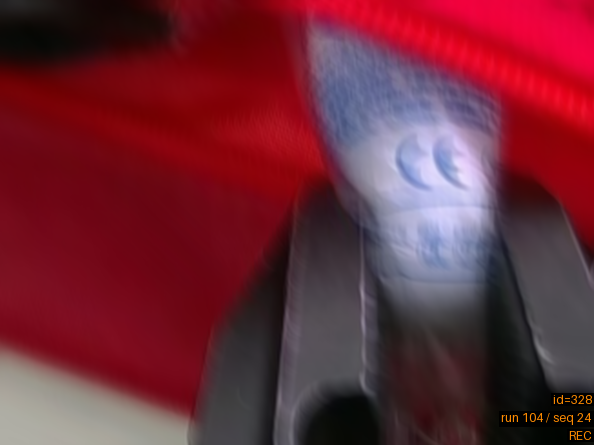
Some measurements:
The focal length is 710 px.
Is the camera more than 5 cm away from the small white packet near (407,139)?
Yes
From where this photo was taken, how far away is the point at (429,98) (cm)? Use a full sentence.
The distance from the camera to the point at (429,98) is 6.9 cm.
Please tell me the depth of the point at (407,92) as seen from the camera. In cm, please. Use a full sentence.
In camera coordinates, the point at (407,92) has a depth of 7.0 cm.
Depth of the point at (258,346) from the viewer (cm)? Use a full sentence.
From the lens, the point at (258,346) is about 6.5 cm away.
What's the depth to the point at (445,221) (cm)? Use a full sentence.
Seen from the camera, the point at (445,221) lies at a depth of 6.8 cm.
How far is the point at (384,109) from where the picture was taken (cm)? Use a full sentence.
From the lens, the point at (384,109) is about 7.0 cm away.
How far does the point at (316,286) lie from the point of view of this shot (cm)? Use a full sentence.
Seen from the camera, the point at (316,286) lies at a depth of 6.6 cm.
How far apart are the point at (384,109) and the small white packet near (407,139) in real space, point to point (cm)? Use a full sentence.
The actual distance between the point at (384,109) and the small white packet near (407,139) is close to 0.4 cm.
